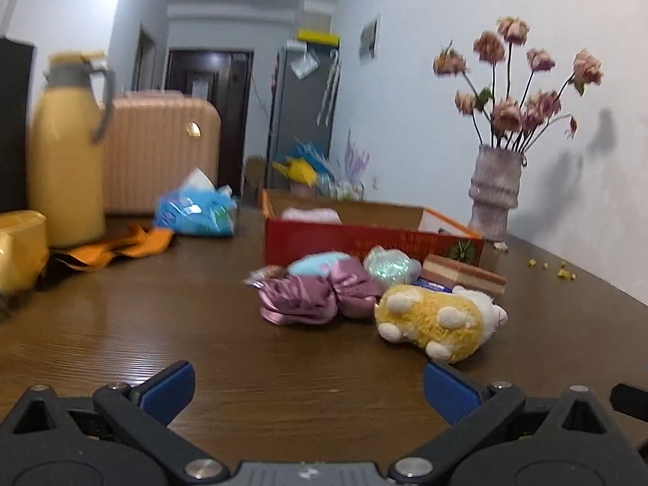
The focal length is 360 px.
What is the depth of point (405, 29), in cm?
165.2
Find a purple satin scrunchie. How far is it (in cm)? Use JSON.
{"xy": [313, 300], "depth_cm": 32.8}
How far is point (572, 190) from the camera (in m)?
0.759
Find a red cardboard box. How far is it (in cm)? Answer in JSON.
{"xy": [449, 240], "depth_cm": 49.2}
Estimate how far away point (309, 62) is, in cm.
286.4
